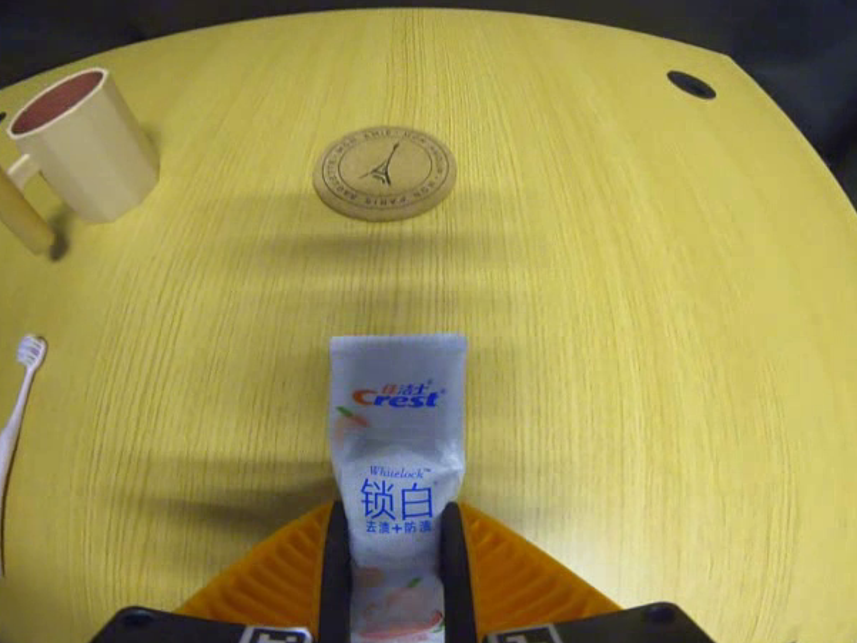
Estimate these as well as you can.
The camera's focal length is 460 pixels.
A grasp on the brown coaster requires a jaw opening of about 0.09 metres.
Of the two, the white toothpaste tube and the brown coaster, the farther is the brown coaster.
The z-distance from the camera to the cup is 0.20 metres.
